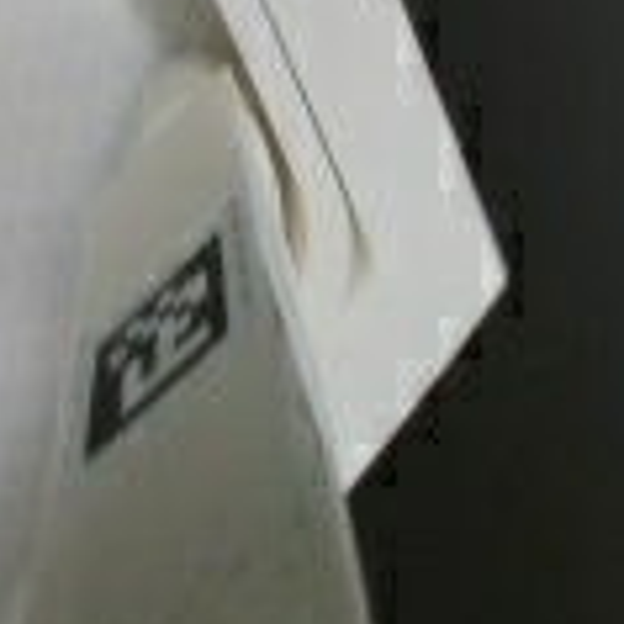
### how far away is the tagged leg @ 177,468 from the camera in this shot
8.8 cm.

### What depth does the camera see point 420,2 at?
19.2 cm.

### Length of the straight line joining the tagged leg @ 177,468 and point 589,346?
Straight line: 15.4 cm.

